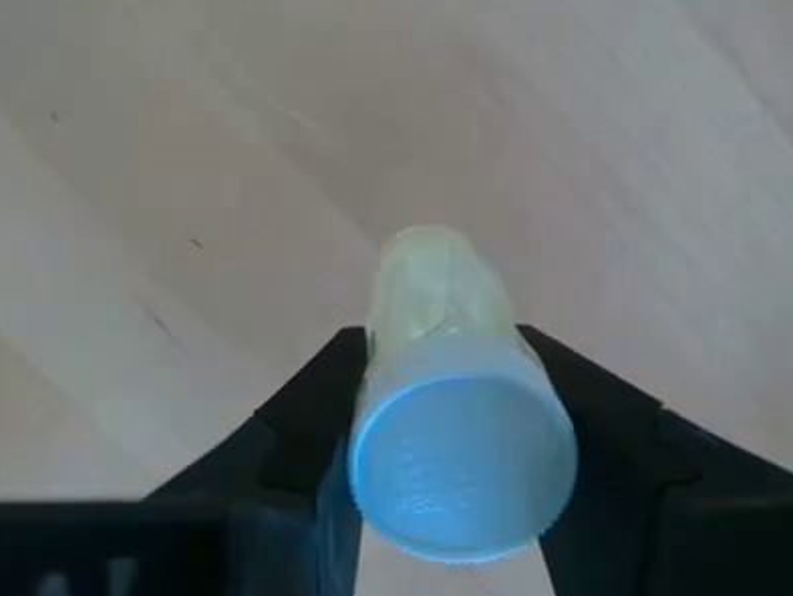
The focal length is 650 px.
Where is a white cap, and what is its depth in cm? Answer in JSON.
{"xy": [463, 460], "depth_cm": 7.0}
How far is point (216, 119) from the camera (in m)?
0.165
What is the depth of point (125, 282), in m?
0.178
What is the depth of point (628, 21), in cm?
15.4
